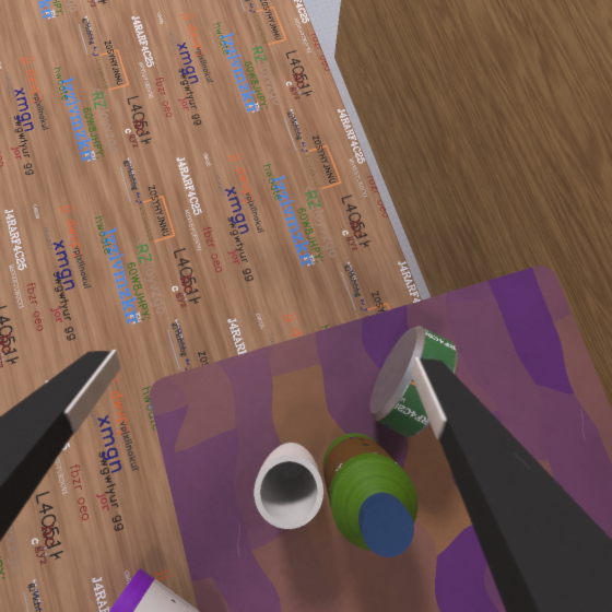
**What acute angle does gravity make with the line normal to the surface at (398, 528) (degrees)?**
0°

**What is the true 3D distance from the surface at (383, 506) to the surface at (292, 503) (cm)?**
9 cm

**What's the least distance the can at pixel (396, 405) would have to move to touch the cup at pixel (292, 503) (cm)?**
6 cm

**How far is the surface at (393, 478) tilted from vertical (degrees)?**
35°

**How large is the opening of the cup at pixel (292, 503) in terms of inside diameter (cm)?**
4 cm

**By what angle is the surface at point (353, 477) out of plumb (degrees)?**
35°

